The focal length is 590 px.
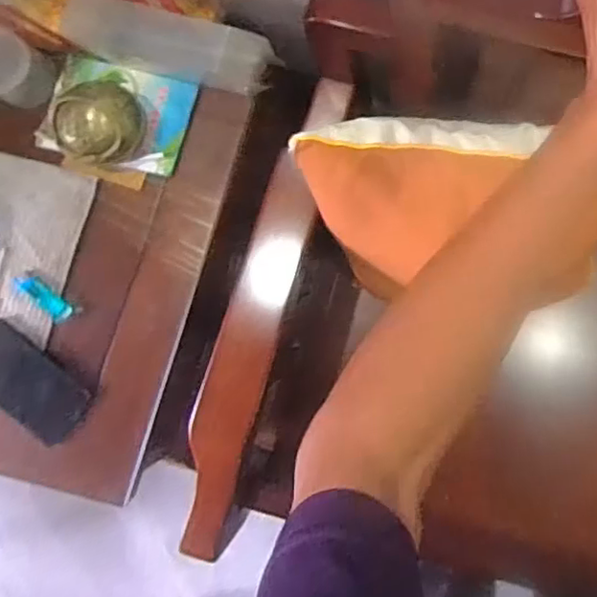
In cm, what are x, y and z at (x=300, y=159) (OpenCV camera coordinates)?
(0.6, -15.1, 61.8)

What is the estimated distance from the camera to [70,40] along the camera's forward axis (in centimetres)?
73.3

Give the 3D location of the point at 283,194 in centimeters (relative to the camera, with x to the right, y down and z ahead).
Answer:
(-1.3, -13.2, 71.8)

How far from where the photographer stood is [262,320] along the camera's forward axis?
29.49 inches

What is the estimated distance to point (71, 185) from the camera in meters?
0.807

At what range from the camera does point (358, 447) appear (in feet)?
1.008

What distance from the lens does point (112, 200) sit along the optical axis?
0.781 metres

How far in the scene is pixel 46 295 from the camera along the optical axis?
82.4 cm

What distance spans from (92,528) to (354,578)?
4.564 feet

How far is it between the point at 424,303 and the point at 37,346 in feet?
2.101

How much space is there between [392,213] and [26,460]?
1.840ft

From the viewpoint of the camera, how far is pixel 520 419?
1675 millimetres

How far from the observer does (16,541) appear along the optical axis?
1525 millimetres

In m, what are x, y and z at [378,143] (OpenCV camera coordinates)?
(0.087, -0.166, 0.596)

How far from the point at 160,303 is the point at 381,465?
58.1cm

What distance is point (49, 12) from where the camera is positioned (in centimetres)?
70.6

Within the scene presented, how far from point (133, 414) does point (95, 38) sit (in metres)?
0.480
